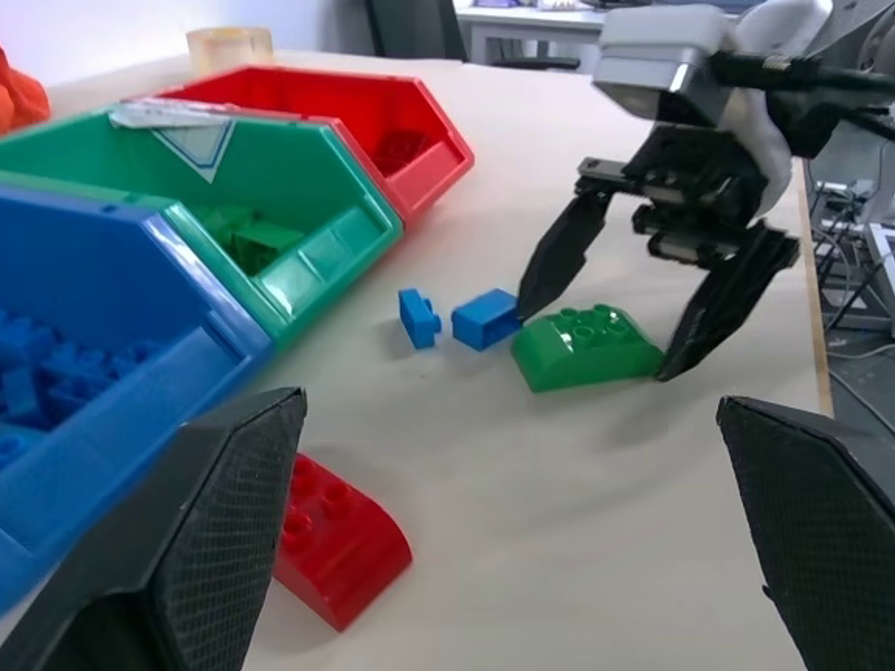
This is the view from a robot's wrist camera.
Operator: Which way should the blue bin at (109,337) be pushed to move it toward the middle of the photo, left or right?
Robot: right
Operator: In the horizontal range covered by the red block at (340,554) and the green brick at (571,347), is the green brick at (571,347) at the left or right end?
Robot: right
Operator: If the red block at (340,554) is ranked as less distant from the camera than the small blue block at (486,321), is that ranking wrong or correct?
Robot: correct
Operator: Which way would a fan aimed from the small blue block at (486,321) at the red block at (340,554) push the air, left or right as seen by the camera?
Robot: left
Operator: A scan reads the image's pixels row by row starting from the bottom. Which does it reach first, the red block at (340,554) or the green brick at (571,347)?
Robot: the red block
